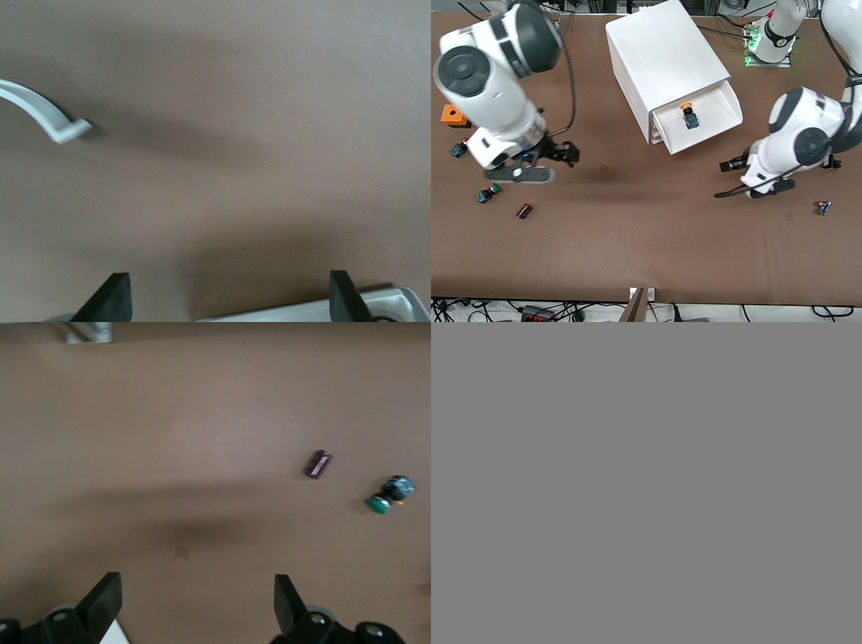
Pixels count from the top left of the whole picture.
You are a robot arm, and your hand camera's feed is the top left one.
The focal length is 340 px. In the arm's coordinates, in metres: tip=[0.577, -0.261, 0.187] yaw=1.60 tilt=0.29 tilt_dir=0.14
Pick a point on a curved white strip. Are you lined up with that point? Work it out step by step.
Curved white strip: at (34, 107)
Spot straight below the gripper: (236, 143)
Error right in the picture ≈ -0.182 m
Error up in the picture ≈ 0.047 m
Picture right, in the arm's axes = (cos(yaw), sin(yaw)) = (cos(1.60), sin(1.60)) = (-0.029, 1.000)
Picture up, in the arm's axes = (-sin(yaw), cos(yaw)) = (-1.000, -0.029)
Move = error right × picture right + error up × picture up = -0.182 × (-0.029, 1.000) + 0.047 × (-1.000, -0.029) = (-0.042, -0.183) m
New position = tip + move = (0.577, -0.261) + (-0.042, -0.183) = (0.535, -0.444) m
Distance to move = √((-0.042)² + (-0.183)²) = 0.188 m
Lined up (within 0.02 m)? 0.188 ≥ 0.02, so no
